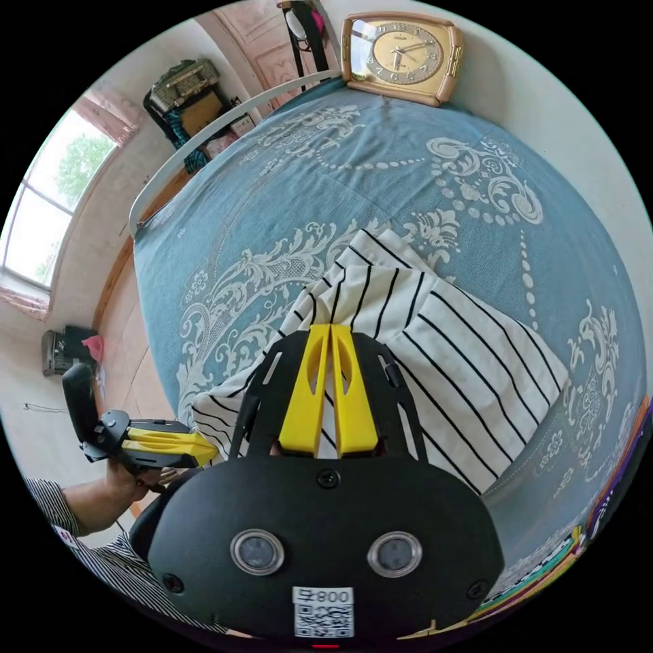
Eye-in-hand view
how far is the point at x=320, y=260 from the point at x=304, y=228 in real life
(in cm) Around 9.1 cm.
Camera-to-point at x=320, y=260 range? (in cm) Around 33.1 cm.
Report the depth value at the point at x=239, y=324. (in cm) Around 34.4 cm.
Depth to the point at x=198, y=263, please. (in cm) Around 40.8 cm.
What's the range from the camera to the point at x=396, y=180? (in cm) Around 32.4 cm.
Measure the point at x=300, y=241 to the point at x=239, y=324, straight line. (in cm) Around 19.9 cm.
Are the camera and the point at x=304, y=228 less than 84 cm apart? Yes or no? Yes.
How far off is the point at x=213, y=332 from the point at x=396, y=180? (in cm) Around 51.4 cm.
